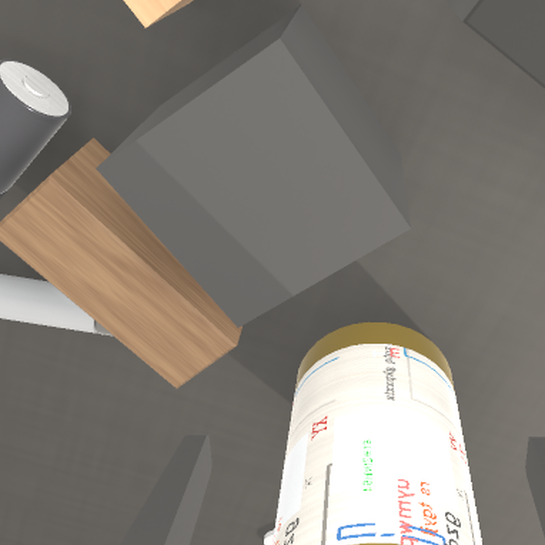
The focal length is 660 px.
Which one is closer to the fingertips here, the block at (117, 268) or the bottle? the bottle
Which one is closer to the fingertips here, the block at (264, 171) or the marker at (0, 297)? the block
Which one is closer to the fingertips here, the surface at (102, 464) or the surface at (294, 62)? the surface at (294, 62)
If the end effector wanted to touch the surface at (97, 544), how should it shift along each of its own axes? Measure in m. left: 0.137 m, then down: 0.198 m, then forward: 0.168 m
